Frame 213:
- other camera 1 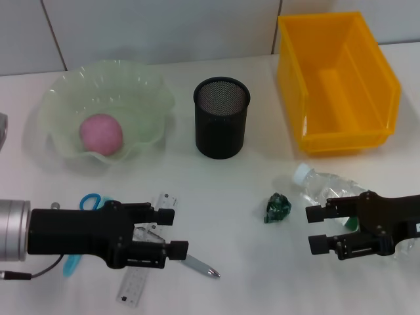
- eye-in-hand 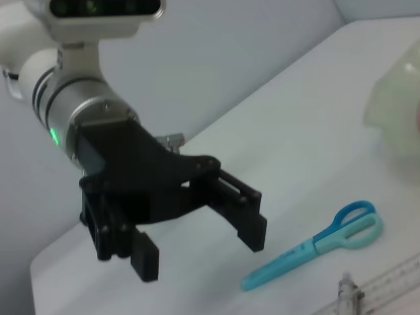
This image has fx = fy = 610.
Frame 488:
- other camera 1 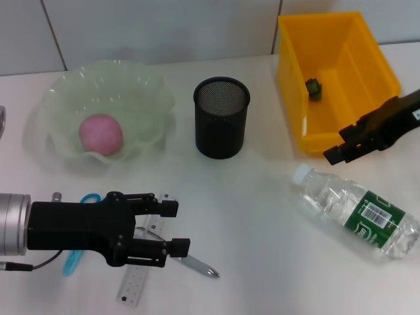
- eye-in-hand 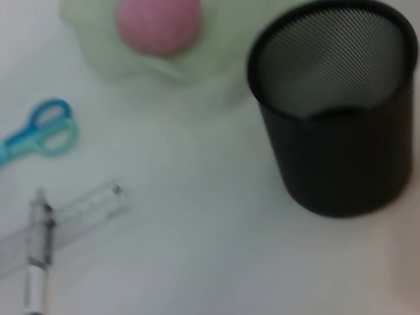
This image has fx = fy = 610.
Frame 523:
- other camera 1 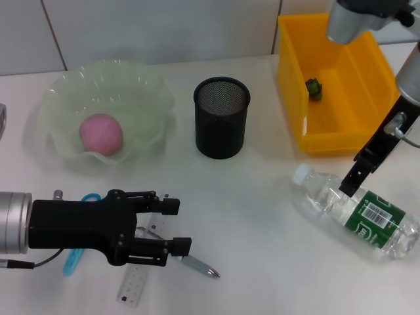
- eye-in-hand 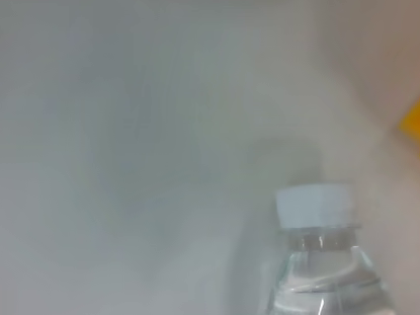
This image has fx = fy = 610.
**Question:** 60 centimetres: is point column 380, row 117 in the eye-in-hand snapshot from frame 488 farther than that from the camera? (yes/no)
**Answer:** no

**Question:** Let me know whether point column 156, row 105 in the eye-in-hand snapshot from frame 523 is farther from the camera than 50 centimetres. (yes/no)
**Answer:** no

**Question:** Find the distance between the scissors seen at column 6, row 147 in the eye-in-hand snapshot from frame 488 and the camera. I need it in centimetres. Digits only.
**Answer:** 45.9

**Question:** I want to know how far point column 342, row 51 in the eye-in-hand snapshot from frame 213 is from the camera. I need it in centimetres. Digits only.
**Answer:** 86.1

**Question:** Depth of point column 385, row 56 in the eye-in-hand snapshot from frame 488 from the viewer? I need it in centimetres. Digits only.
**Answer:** 31.3

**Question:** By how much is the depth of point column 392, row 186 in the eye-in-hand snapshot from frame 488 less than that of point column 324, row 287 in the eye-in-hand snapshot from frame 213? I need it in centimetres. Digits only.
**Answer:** 9.9

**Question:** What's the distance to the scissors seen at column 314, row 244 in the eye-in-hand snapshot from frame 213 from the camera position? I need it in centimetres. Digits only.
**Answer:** 48.5

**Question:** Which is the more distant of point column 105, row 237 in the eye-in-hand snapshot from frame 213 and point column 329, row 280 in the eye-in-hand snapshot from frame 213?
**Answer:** point column 329, row 280 in the eye-in-hand snapshot from frame 213

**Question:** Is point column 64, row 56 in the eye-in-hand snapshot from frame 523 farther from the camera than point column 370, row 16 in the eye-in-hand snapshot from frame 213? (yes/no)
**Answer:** no

